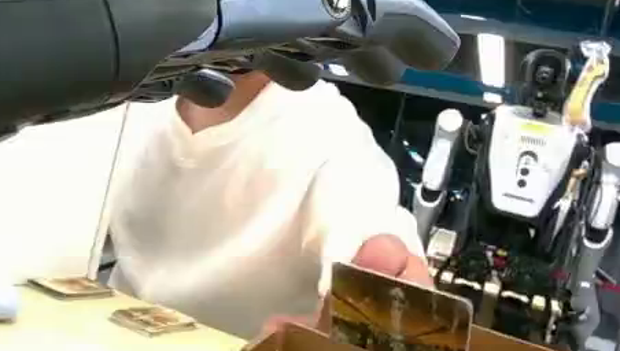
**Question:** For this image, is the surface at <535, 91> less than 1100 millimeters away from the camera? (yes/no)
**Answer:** No.

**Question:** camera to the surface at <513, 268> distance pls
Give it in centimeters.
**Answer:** 201.4 centimeters.

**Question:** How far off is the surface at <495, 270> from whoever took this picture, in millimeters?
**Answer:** 2058 millimeters.

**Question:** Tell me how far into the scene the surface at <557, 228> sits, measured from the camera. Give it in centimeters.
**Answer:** 199.5 centimeters.

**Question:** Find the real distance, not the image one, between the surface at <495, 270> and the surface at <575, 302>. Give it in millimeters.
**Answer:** 281 millimeters.

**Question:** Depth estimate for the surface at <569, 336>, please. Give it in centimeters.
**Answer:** 206.9 centimeters.

